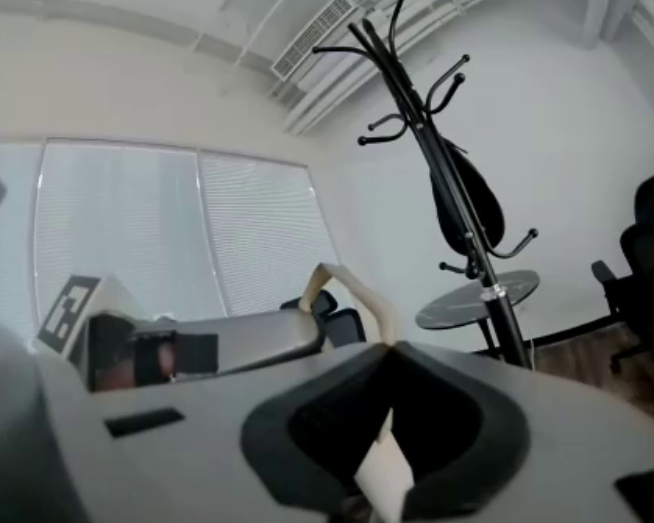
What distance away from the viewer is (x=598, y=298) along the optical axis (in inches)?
37.70

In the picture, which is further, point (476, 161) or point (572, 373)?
point (476, 161)

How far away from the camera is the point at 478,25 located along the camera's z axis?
1.100 meters

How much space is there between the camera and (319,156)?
246.6cm

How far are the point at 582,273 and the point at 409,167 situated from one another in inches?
63.38

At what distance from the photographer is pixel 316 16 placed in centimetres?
124.8

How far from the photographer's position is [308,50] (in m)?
1.475

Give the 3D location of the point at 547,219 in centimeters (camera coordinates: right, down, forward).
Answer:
(147.3, -24.4, 113.7)

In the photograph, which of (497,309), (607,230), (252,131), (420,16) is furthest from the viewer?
(252,131)

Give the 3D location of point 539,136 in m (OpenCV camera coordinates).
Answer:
(1.427, -0.841, 1.046)

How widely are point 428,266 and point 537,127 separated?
1.399 m

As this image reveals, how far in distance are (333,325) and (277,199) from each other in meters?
1.203

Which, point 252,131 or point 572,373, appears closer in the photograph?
point 572,373

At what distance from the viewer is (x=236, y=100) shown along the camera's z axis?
199.0 centimetres

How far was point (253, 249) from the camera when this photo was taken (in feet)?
5.962

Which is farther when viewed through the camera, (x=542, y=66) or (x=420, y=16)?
(x=420, y=16)

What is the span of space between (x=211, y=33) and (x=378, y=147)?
1973 millimetres

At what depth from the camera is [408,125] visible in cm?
42.5

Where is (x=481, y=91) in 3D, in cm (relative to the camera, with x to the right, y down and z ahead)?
(113.5, -131.1, 125.8)

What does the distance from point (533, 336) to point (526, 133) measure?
5.068 ft

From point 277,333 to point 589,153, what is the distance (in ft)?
6.469

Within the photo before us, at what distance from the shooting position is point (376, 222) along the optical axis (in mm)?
2154

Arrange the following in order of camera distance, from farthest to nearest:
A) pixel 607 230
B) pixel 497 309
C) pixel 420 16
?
1. pixel 420 16
2. pixel 607 230
3. pixel 497 309
